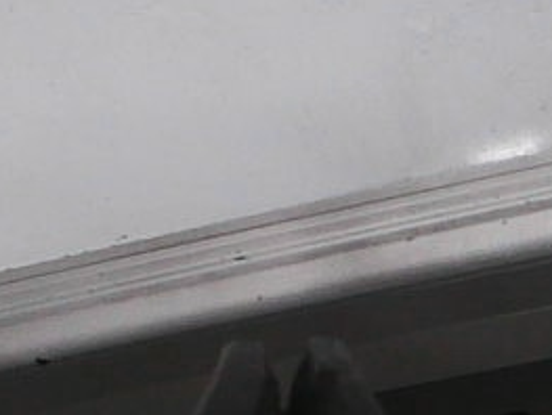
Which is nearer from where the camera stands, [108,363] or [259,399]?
[259,399]

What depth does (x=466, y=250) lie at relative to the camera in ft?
0.627

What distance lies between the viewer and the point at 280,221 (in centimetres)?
19.8

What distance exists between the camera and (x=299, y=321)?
19.4 cm

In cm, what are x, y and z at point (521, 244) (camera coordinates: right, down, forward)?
(4.5, 0.7, 18.9)

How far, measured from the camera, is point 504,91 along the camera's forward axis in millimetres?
193

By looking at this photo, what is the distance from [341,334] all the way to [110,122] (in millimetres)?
60

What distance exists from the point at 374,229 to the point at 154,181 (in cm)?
4.3

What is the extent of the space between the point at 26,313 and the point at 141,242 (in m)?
0.026

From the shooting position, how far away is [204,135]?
0.199 metres

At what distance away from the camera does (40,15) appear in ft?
0.665

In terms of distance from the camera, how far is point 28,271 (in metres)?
0.203

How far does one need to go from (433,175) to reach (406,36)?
0.027m

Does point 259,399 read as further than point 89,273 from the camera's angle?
No

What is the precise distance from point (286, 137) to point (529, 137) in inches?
1.80

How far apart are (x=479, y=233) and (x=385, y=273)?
0.062 feet

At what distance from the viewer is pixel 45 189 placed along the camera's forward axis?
0.203 metres

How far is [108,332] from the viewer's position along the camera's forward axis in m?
0.198

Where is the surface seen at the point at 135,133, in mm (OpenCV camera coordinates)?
(-27, -15, 201)

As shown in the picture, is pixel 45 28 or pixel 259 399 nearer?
pixel 259 399

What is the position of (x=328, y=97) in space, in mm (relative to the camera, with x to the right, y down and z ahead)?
(10, -21, 197)
